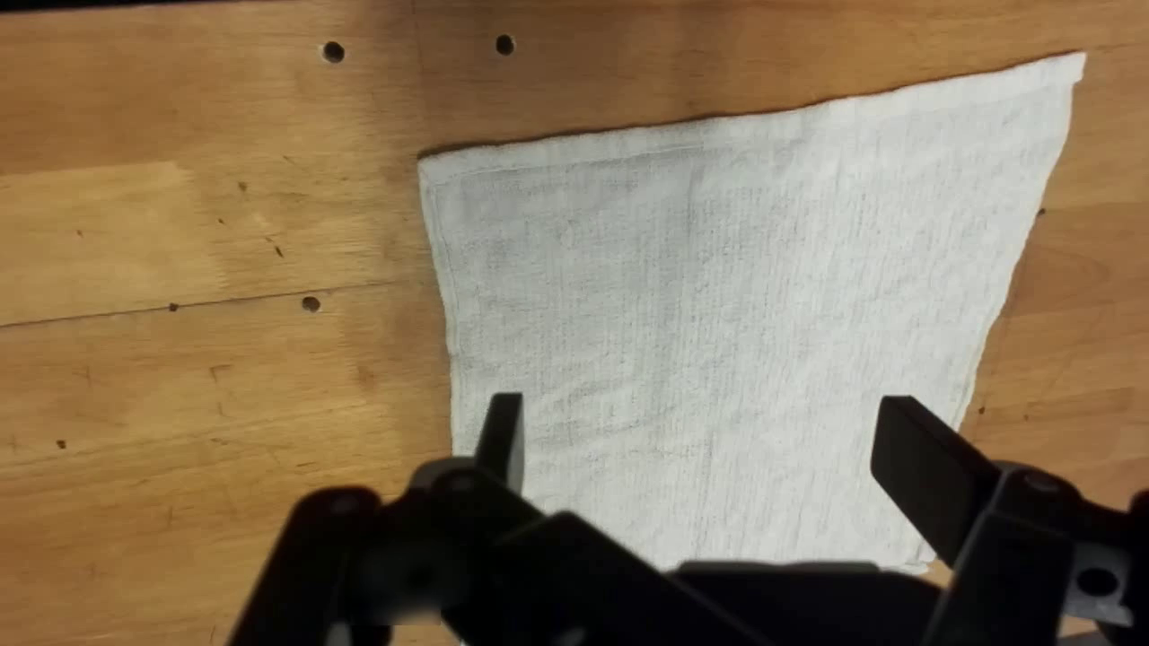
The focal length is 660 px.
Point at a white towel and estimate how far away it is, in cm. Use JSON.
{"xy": [718, 304], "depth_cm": 40.6}
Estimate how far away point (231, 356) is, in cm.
36.6
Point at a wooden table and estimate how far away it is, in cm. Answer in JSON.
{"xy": [162, 502], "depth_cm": 40.1}
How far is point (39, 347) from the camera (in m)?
0.346
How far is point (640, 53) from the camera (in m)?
0.330
